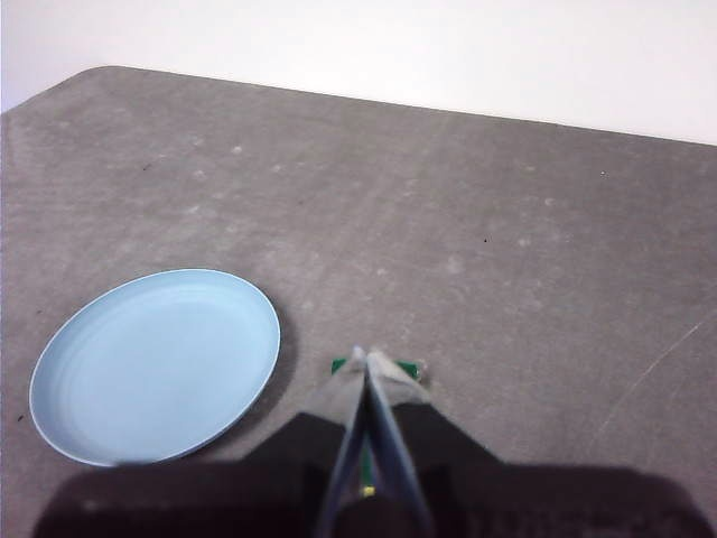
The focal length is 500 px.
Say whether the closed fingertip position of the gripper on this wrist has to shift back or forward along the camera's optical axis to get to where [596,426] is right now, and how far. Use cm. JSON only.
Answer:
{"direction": "forward", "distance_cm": 25.6}

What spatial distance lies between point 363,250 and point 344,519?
18.44 inches

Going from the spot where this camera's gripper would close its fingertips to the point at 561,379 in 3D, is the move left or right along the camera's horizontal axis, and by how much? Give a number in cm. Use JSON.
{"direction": "right", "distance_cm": 16.2}

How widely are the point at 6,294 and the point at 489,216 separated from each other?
52.3 cm

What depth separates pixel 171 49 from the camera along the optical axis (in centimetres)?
91.0

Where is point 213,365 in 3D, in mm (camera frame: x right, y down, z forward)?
(-134, 86, 440)

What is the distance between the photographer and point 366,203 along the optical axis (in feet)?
2.022

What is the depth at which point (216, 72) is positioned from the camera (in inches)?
35.68

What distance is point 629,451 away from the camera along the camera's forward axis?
0.375 metres

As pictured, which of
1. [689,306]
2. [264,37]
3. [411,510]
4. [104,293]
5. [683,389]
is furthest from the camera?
[264,37]

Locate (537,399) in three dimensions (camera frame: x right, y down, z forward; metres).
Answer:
(0.137, 0.107, 0.409)

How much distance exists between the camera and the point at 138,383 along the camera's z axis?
430 mm

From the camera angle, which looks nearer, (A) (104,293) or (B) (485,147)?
(A) (104,293)

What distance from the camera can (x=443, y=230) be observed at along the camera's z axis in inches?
22.52

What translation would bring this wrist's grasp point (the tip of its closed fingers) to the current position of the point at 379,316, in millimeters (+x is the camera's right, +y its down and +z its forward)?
(11, 21, 348)

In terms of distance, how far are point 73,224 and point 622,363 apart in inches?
23.84

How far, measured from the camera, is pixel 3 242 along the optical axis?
22.97 inches

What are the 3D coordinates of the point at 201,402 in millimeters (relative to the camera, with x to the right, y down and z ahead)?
(-135, 110, 413)

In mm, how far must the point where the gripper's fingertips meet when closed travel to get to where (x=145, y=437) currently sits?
328

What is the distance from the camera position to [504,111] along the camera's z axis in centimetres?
76.2

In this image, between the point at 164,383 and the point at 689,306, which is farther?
the point at 689,306

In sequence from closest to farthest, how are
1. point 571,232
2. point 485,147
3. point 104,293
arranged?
point 104,293, point 571,232, point 485,147

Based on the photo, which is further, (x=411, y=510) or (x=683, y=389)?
(x=683, y=389)

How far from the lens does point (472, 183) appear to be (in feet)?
2.095

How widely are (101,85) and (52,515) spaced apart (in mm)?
1024

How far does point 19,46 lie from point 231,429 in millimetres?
1058

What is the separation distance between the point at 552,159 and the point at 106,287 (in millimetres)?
560
